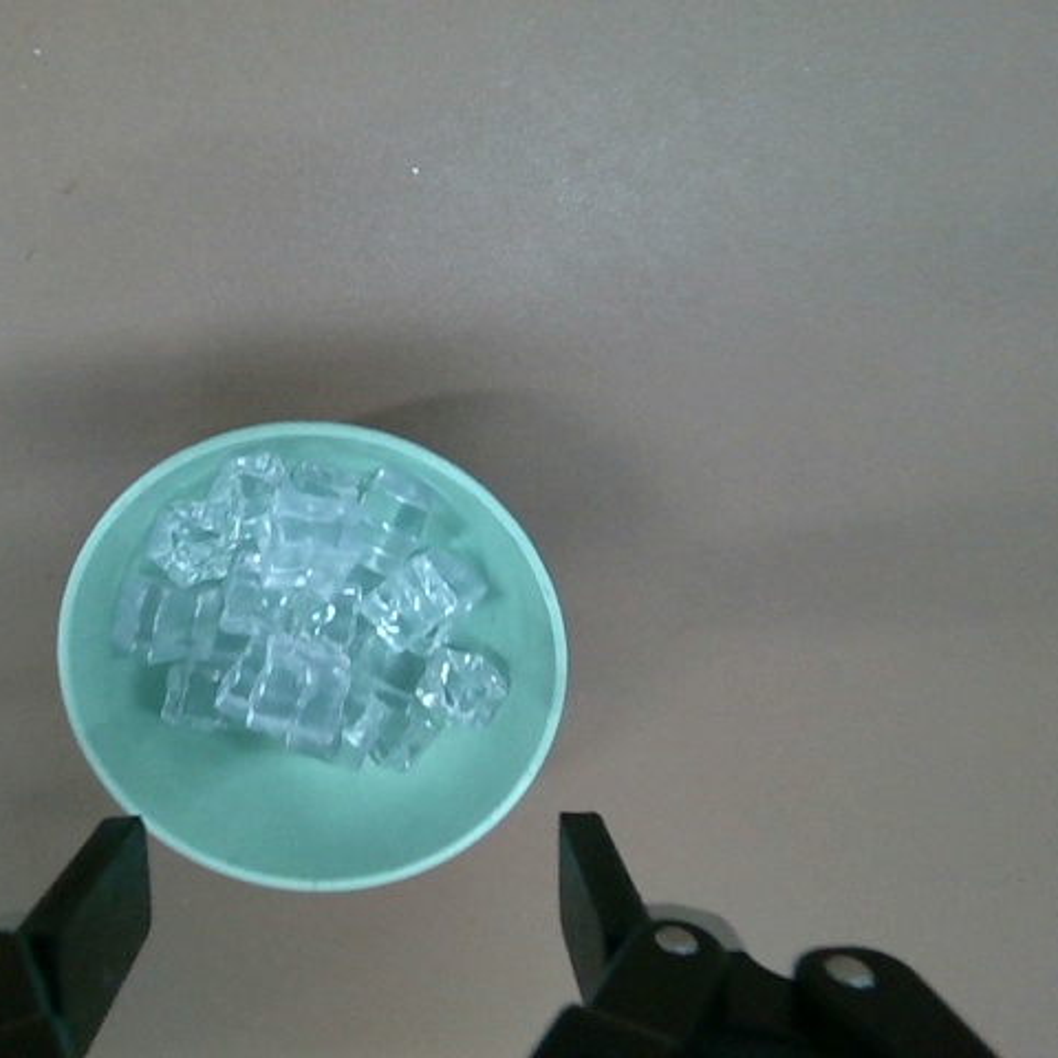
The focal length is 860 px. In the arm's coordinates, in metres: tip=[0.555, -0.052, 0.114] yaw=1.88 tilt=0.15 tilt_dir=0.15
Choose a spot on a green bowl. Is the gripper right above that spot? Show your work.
Green bowl: at (263, 814)
Where the gripper would land: (375, 655)
Error right in the image ≈ -0.035 m
Error up in the image ≈ -0.051 m
Image right, in the arm's axes = (cos(yaw), sin(yaw)) = (cos(1.88), sin(1.88)) = (-0.304, 0.953)
Image up, in the arm's axes = (-sin(yaw), cos(yaw)) = (-0.953, -0.304)
Move = error right × image right + error up × image up = -0.035 × (-0.304, 0.953) + (-0.051) × (-0.953, -0.304) = (0.059, -0.018) m
New position = tip + move = (0.555, -0.052) + (0.059, -0.018) = (0.614, -0.070) m
Length of the move = √(0.059² + (-0.018)²) = 0.062 m
Lined up (within 0.02 m)? 0.062 ≥ 0.02, so no
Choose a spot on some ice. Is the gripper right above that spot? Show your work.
Ice: at (463, 688)
Where the gripper would land: (375, 655)
Error right in the image ≈ 0.025 m
Error up in the image ≈ -0.012 m
Image right, in the arm's axes = (cos(yaw), sin(yaw)) = (cos(1.88), sin(1.88)) = (-0.304, 0.953)
Image up, in the arm's axes = (-sin(yaw), cos(yaw)) = (-0.953, -0.304)
Move = error right × image right + error up × image up = 0.025 × (-0.304, 0.953) + (-0.012) × (-0.953, -0.304) = (0.004, 0.027) m
New position = tip + move = (0.555, -0.052) + (0.004, 0.027) = (0.559, -0.025) m
Length of the move = √(0.004² + 0.027²) = 0.027 m
Lined up (within 0.02 m)? 0.027 ≥ 0.02, so no
